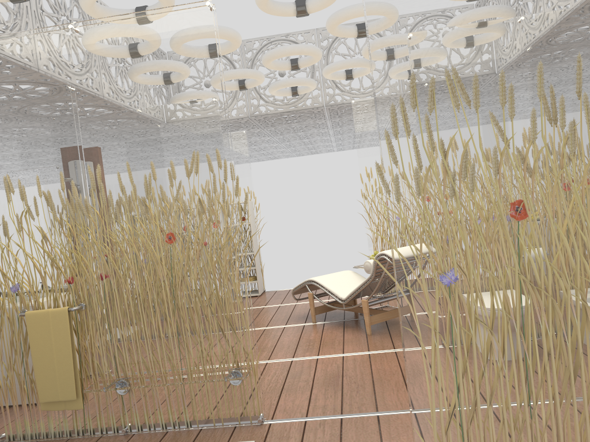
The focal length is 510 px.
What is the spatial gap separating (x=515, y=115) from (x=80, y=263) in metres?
2.65

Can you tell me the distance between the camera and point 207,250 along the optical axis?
10.3 feet

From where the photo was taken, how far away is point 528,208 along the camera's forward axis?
68.0 inches

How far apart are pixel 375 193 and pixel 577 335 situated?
16.5 feet

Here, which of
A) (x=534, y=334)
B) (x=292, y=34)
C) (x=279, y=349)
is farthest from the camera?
(x=292, y=34)

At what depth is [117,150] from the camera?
3164 mm

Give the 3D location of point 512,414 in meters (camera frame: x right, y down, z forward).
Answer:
(0.75, 0.67, 1.76)

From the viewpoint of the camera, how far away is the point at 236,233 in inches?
122

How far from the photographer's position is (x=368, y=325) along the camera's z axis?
4896mm

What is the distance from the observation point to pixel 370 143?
6.70 metres

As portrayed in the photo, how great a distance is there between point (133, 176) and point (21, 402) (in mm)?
1646

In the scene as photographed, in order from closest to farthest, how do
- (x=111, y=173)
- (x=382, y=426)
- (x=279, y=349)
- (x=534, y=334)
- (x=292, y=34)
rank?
(x=534, y=334) < (x=382, y=426) < (x=111, y=173) < (x=279, y=349) < (x=292, y=34)

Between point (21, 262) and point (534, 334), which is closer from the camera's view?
point (534, 334)

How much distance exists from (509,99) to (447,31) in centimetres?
31

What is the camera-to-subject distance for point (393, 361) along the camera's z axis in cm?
406

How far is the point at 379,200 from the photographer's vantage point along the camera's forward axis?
22.0 feet

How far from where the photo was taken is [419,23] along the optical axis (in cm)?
174

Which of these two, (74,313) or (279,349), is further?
(279,349)

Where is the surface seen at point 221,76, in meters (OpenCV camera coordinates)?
(-0.45, -0.89, 3.15)

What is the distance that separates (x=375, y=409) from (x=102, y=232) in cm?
203

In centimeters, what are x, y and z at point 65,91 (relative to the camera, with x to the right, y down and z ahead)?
(-143, -81, 318)

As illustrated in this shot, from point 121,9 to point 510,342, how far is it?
3934 millimetres

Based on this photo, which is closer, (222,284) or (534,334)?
(534,334)
